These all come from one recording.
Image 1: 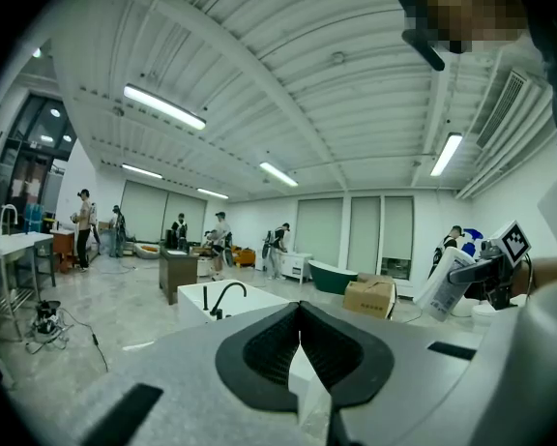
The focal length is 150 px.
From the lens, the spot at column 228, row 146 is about 2.7m away.
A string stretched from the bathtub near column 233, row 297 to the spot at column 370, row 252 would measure 3.3m.
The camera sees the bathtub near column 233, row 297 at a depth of 1.6m.
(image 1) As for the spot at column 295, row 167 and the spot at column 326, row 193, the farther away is the spot at column 326, row 193.
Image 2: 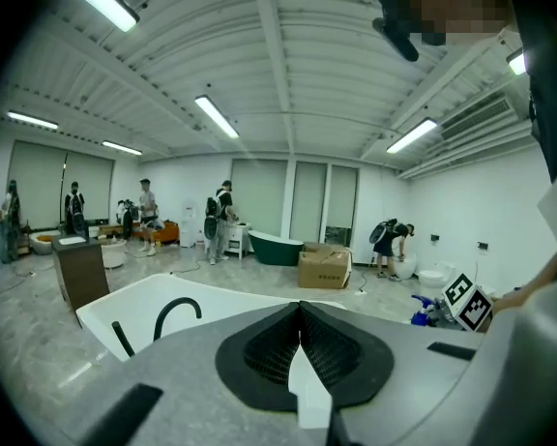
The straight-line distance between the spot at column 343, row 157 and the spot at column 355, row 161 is 0.4m.
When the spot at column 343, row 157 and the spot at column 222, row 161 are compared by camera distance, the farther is the spot at column 222, row 161.
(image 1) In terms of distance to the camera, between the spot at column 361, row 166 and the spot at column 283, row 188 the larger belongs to the spot at column 283, row 188.
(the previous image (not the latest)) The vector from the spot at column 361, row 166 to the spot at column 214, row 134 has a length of 2.9m.
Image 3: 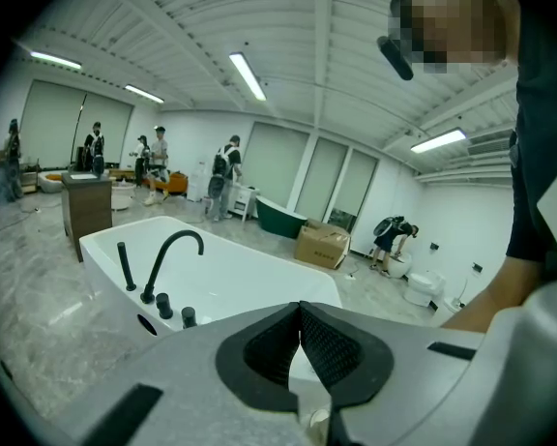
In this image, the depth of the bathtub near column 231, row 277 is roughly 1.0m.
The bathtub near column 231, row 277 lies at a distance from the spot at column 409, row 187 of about 4.3m.
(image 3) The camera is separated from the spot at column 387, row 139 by 2.5m.
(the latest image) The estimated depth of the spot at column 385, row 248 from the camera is 2.6m.
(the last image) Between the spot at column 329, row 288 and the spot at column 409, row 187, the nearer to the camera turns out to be the spot at column 329, row 288.
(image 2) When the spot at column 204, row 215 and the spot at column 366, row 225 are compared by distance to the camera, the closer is the spot at column 366, row 225.
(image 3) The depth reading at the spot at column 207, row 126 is 3.6m.
